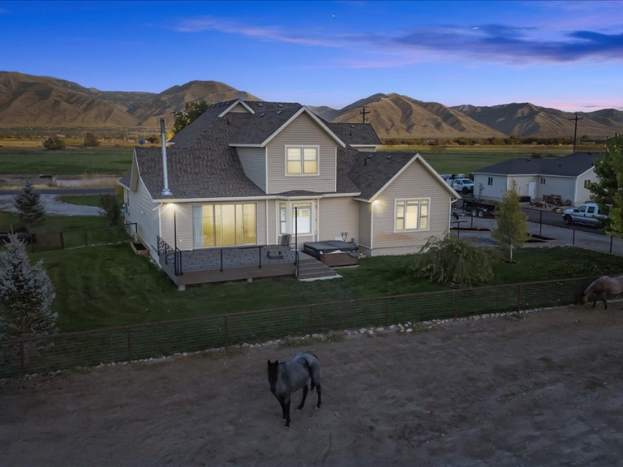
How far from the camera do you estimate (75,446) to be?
9.75 m

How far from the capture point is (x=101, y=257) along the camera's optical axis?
84.5 feet

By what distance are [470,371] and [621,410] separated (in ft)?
10.9

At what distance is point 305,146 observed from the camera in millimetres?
25877

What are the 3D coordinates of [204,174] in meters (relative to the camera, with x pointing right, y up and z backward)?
(-5.17, 2.84, -25.73)

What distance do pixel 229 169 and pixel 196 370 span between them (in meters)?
15.4

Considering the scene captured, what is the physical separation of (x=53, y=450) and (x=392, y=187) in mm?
19814

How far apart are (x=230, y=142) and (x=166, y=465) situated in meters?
21.2

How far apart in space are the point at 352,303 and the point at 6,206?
133ft

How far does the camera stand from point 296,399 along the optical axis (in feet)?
38.2

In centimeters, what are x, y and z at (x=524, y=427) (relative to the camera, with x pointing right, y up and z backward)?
(421, -384, -1039)

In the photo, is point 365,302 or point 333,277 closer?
point 365,302

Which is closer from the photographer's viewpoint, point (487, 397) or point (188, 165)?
point (487, 397)

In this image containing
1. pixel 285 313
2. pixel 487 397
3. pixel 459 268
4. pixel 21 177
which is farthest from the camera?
pixel 21 177

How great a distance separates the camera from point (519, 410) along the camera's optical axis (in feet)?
36.4

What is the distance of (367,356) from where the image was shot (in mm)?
13965

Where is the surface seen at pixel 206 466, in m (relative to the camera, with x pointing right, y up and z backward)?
(-1.80, -3.99, -9.15)

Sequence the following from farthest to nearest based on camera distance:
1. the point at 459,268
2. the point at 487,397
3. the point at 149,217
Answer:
the point at 149,217, the point at 459,268, the point at 487,397

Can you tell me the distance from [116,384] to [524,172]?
155 feet

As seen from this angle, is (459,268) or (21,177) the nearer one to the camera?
(459,268)

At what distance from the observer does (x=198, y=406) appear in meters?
11.3

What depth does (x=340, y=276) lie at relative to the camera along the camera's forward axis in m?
22.6

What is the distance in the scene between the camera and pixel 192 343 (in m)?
14.8
